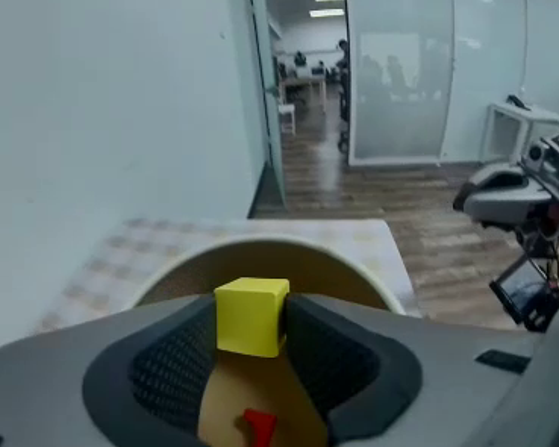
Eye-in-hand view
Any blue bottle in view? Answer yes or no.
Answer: No.
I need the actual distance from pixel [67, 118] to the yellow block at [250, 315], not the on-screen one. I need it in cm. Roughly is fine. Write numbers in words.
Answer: Fifty-two centimetres.
